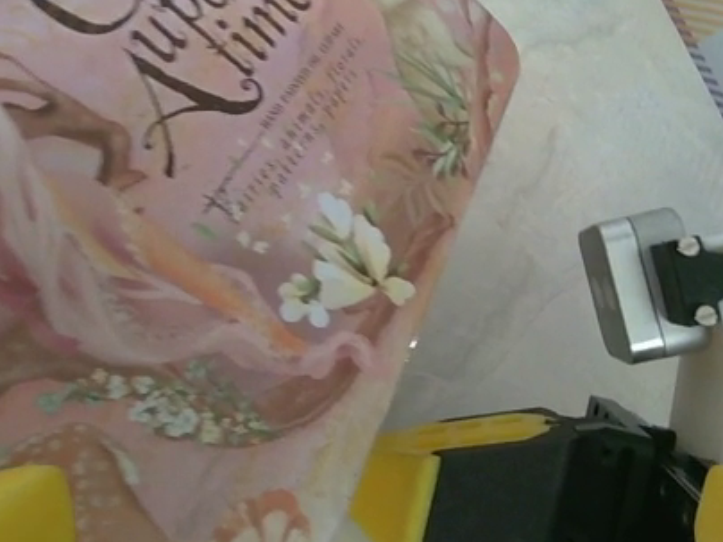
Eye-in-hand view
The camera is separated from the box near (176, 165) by 15.0cm.
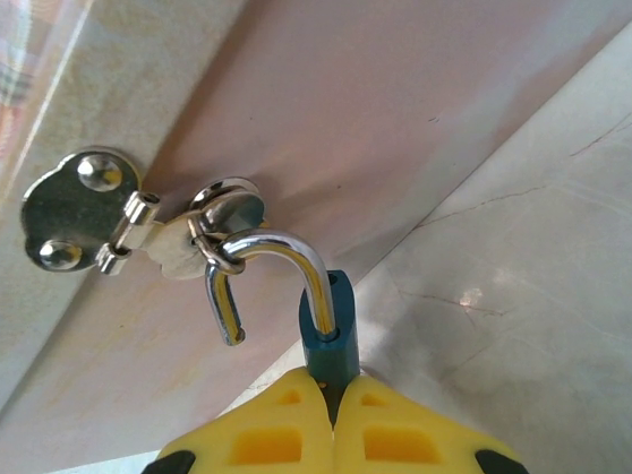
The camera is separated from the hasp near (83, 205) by 6.0cm.
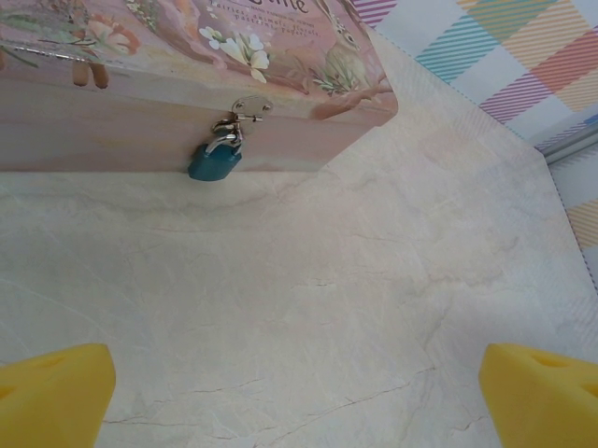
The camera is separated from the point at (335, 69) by 22.1cm.
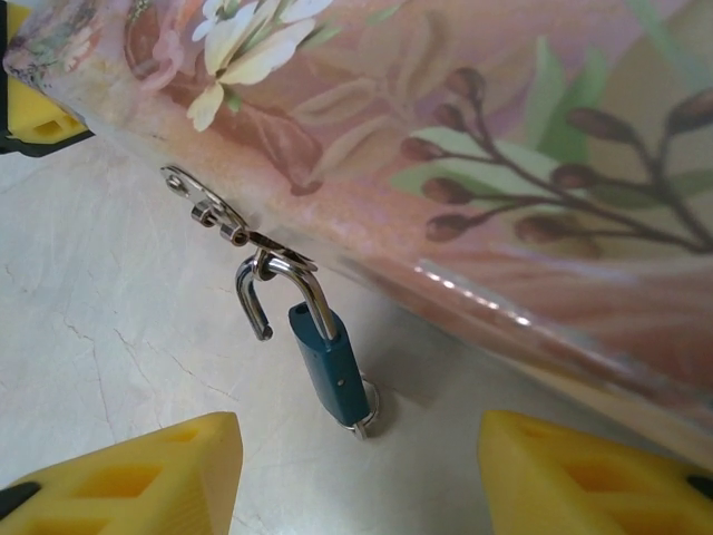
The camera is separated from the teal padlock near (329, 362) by 10.1cm.
